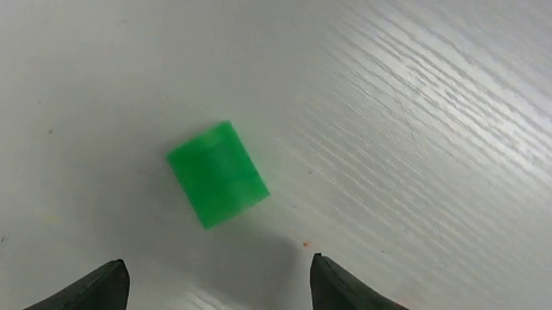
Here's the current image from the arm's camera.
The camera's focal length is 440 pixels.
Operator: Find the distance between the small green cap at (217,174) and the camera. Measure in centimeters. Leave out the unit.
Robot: 16
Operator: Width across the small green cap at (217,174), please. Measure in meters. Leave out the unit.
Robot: 0.03
